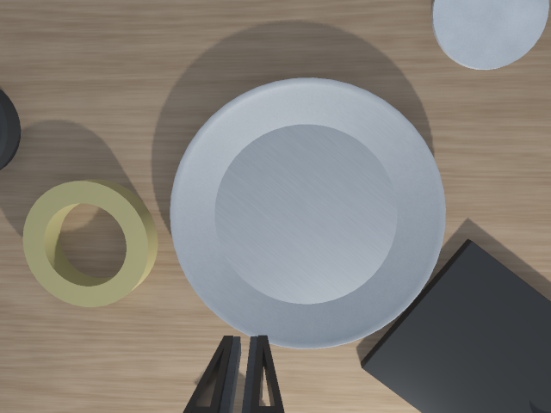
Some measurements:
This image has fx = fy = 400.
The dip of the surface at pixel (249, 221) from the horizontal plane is 0°.
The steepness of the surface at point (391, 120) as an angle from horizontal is 24°.
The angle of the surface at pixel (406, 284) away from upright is 66°.
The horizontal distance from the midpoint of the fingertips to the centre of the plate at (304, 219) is 0.020 metres.
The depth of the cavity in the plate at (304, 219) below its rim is 0.015 metres.
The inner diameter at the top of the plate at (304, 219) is 0.235 metres.
